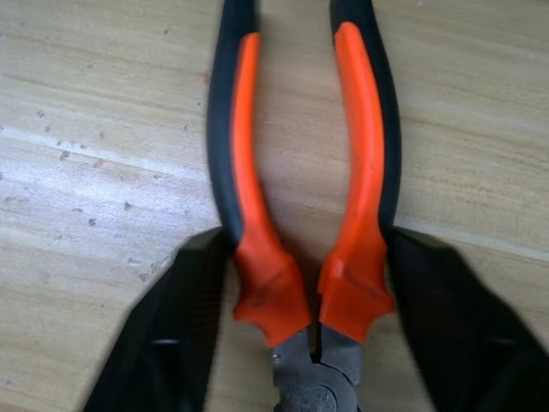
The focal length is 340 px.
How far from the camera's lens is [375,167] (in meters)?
0.093

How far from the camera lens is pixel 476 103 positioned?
115 mm

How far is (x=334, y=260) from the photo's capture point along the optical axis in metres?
0.089

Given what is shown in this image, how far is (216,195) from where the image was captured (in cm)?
9.3

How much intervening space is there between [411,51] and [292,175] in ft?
0.194

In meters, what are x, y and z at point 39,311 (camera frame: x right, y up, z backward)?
(-0.071, -0.032, -0.103)

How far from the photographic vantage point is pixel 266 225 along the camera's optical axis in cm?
9.0

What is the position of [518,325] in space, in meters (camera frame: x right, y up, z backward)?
(0.048, -0.023, -0.065)

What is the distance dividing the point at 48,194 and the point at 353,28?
0.106 m

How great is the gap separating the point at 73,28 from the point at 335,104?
9.1cm

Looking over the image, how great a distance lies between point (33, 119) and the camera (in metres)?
0.109

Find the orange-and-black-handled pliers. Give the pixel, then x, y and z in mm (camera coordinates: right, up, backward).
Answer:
(364, 172), at (26, 9, -94)

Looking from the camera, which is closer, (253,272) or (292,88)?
(253,272)

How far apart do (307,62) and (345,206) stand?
49 millimetres

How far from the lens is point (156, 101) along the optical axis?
11.1 centimetres

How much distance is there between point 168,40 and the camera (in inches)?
4.43

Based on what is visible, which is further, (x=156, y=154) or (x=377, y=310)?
(x=156, y=154)
